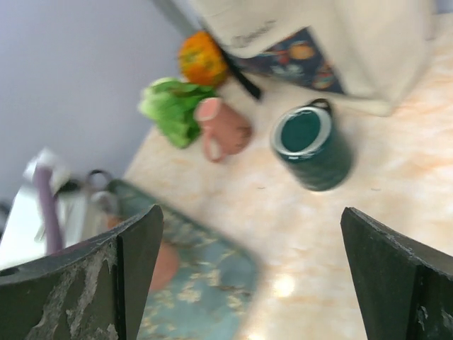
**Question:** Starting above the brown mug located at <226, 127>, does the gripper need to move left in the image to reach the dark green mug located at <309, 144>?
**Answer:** no

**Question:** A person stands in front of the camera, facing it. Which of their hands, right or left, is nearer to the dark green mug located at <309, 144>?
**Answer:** left

